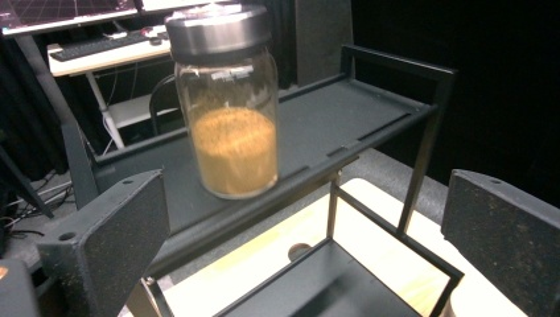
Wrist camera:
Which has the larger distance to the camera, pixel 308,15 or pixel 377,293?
Between pixel 308,15 and pixel 377,293, the object deeper in the scene is pixel 308,15.
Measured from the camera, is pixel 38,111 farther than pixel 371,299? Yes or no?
Yes
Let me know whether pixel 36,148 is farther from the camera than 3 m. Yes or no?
No
